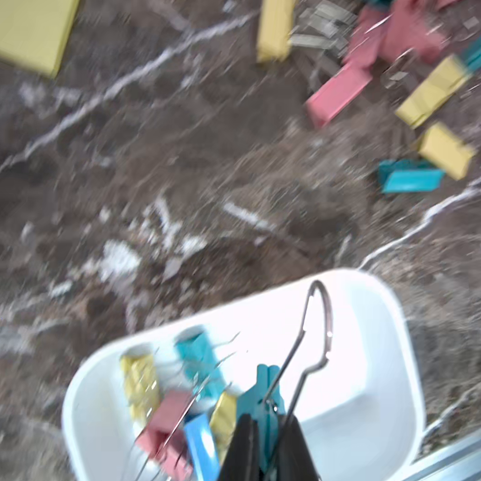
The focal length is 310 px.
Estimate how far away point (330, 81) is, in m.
0.27
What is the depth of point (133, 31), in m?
0.26
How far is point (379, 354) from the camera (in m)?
0.27
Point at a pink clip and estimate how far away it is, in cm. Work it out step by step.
Pixel: (346, 84)
Edge pixels: (311, 116), (362, 69)
Span in pixels = sqrt((362 - 311)**2 + (116 - 69)**2) = 69 px
True span ~ 5.9 cm
Depth = focal length * true span / span in pixels = 310 * 5.9 / 69 = 26.5 cm
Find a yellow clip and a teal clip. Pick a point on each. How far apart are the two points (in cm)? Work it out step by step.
Yellow clip: pixel (444, 149), depth ~ 27.8 cm
Teal clip: pixel (196, 349), depth ~ 25.2 cm
Offset across the image ~ 27.2 cm
Depth offset = 27.8 - 25.2 = 2.6 cm
Straight-line distance = sqrt(offset across the image**2 + depth offset**2) = sqrt(27.2**2 + 2.6**2) = 27.3 cm
